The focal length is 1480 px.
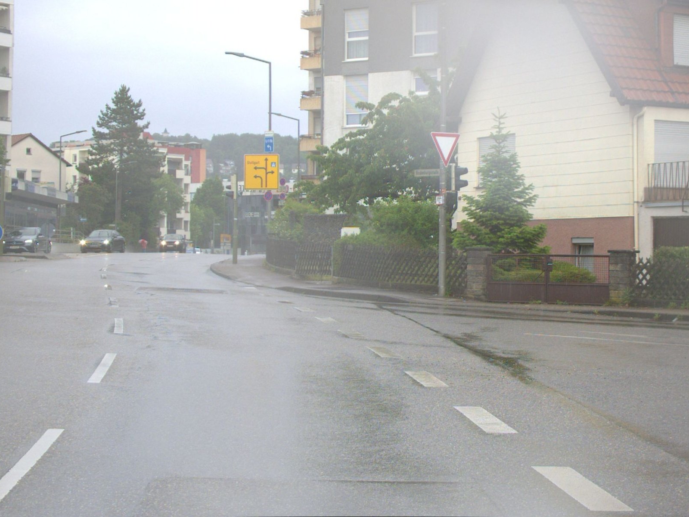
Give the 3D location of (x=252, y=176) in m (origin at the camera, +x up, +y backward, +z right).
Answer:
(3.45, -62.38, -3.91)

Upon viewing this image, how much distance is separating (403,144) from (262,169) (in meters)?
20.9

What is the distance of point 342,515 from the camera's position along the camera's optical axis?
25.7ft

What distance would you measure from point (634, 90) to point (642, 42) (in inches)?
75.1

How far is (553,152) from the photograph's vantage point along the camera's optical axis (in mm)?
35633

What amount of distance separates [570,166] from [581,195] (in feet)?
2.54

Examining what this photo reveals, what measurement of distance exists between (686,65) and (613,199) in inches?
138

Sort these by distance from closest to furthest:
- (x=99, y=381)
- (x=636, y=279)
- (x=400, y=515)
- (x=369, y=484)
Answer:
1. (x=400, y=515)
2. (x=369, y=484)
3. (x=99, y=381)
4. (x=636, y=279)

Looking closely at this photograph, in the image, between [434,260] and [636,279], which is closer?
[636,279]

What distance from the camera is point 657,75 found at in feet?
108

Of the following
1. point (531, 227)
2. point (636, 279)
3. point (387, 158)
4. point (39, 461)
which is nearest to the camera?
point (39, 461)

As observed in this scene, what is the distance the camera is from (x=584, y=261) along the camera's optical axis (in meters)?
34.6

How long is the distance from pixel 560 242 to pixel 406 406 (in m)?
23.0

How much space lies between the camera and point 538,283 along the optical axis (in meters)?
30.3

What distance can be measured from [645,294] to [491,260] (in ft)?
12.2

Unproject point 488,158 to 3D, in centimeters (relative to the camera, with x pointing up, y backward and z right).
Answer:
(258, -3818, 372)

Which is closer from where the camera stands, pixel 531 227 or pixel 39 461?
pixel 39 461

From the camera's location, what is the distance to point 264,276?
39.4 m

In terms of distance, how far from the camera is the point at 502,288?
3092cm

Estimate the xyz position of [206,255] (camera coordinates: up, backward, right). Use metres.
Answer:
(0.12, -62.55, -5.84)

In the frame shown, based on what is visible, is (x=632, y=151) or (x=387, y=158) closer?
(x=632, y=151)

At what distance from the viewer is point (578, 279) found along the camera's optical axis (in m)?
31.7

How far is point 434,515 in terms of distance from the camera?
26.0ft
